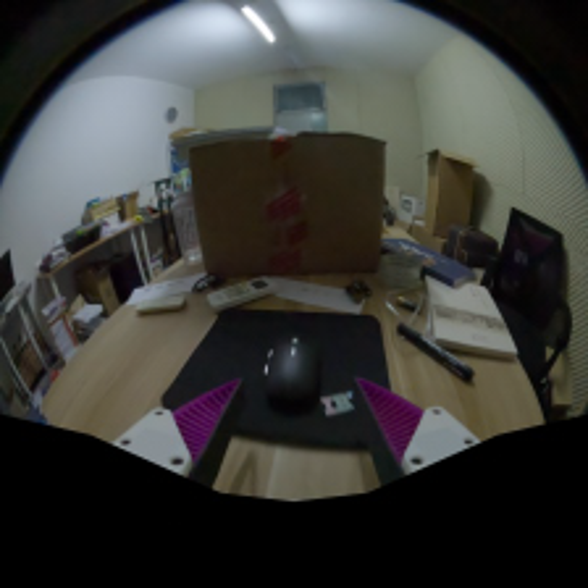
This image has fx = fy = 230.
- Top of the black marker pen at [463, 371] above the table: 17mm
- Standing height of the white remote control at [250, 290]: 19mm
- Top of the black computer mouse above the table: 41mm
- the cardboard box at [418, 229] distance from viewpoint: 2181mm
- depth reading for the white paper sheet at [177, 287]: 496mm
